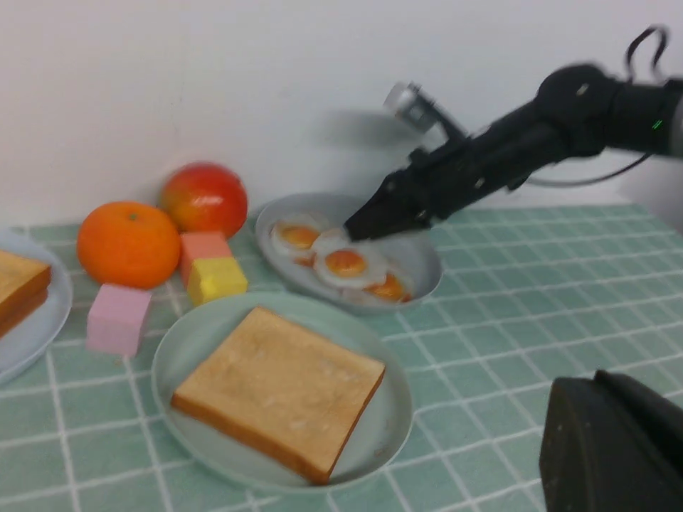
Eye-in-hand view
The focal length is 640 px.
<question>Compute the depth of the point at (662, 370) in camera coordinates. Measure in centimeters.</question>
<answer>65.0 centimeters</answer>
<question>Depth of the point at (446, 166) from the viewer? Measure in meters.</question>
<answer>0.538 meters</answer>
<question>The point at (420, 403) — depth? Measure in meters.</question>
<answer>0.521 meters</answer>
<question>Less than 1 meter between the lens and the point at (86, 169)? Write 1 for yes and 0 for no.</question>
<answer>1</answer>
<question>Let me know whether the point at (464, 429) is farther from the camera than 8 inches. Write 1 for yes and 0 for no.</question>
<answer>1</answer>
